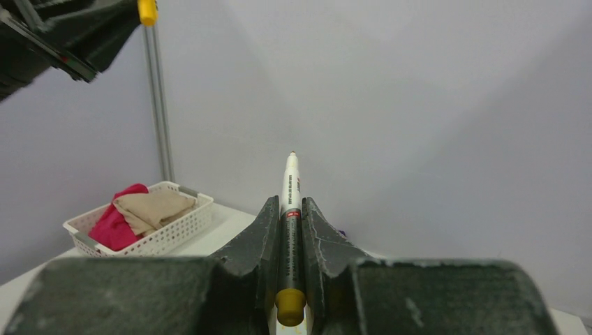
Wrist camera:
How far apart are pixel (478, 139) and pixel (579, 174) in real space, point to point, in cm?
18.0 cm.

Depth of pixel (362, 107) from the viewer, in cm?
69.4 cm.

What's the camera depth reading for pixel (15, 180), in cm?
65.3 cm.

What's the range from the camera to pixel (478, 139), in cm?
61.3 cm.

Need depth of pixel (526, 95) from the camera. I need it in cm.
55.7 cm.

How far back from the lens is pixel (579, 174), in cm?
56.2 cm.

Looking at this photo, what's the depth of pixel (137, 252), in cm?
65.2 cm.

